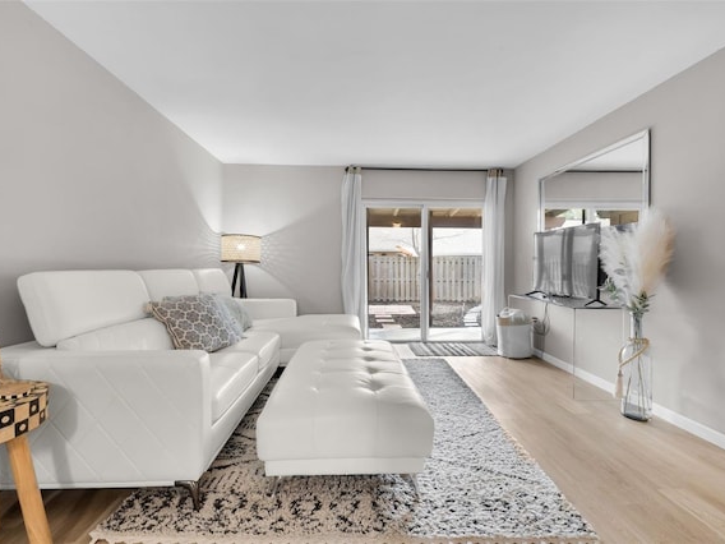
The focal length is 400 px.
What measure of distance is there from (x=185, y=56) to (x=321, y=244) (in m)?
3.03

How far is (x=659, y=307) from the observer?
2.83 metres

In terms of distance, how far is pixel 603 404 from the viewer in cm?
305

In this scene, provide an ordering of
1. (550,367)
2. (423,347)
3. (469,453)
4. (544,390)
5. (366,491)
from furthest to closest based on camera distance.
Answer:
1. (423,347)
2. (550,367)
3. (544,390)
4. (469,453)
5. (366,491)

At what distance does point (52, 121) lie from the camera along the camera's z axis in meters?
2.30

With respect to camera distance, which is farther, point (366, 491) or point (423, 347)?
point (423, 347)

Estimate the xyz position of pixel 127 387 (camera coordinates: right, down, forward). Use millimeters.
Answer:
(-962, 472, 1676)

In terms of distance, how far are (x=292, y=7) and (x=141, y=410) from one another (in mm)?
2024

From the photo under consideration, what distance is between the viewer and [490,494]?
1.83m

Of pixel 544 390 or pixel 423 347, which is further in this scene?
pixel 423 347

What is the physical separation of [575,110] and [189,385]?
3494 millimetres

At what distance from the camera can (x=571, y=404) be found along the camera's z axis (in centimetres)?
305

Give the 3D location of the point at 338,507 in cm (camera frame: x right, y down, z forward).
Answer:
(-10, 101, 174)

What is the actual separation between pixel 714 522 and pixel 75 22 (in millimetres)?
3876

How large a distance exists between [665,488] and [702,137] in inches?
81.8

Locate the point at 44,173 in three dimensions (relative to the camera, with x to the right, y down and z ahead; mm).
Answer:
(-1732, -539, 2241)

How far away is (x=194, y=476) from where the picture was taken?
172 centimetres

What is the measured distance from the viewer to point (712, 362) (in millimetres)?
2409

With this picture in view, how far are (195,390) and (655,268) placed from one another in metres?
2.81

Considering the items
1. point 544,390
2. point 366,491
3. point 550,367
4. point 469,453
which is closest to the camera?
point 366,491

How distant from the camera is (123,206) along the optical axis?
2996 millimetres

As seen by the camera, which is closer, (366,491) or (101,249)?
(366,491)

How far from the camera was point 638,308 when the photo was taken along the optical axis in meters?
2.74
